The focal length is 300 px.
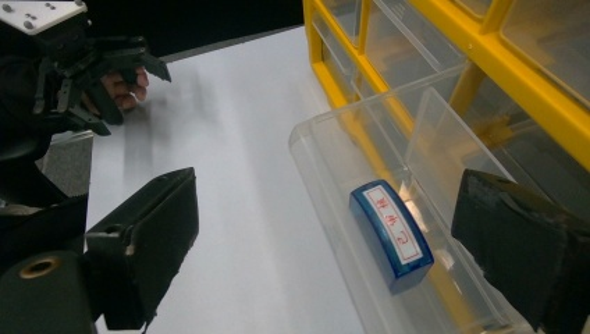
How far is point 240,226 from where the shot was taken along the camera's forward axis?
0.338 meters

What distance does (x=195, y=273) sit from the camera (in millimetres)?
314

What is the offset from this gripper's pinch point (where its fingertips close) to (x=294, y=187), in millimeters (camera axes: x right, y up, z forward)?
(-9, -18, 244)

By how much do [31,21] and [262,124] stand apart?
259 mm

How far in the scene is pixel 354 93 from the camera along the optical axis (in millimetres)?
340

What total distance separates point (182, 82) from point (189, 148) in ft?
0.442

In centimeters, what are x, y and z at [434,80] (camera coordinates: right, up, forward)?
(7.5, 4.6, 16.0)

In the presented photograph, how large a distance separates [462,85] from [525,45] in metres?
0.040

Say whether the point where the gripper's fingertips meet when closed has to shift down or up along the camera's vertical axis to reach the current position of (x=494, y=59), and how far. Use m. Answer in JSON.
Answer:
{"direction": "up", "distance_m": 0.056}

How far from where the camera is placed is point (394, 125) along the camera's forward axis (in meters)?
0.176

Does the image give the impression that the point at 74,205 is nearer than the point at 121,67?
No

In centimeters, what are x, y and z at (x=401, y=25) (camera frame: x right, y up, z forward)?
(7.2, 9.5, 20.2)

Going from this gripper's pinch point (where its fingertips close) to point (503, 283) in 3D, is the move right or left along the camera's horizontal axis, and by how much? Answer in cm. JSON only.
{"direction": "right", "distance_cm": 4.2}

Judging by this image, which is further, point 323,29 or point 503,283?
point 323,29

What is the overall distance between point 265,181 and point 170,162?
0.133 metres

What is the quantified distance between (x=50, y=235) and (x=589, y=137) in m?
0.534

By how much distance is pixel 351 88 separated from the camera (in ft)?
1.149

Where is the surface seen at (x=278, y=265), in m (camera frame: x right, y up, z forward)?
(-0.016, -0.101, 0.310)

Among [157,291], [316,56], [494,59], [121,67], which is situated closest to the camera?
[157,291]

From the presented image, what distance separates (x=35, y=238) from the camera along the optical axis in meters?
0.391

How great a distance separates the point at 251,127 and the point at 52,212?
301 mm

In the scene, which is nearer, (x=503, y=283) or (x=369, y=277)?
(x=503, y=283)

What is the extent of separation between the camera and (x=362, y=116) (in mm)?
159

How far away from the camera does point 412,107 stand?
169mm

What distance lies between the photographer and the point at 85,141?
51.51 inches

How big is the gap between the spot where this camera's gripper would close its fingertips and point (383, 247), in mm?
48

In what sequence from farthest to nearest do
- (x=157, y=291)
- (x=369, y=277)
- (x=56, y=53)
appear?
(x=56, y=53), (x=369, y=277), (x=157, y=291)
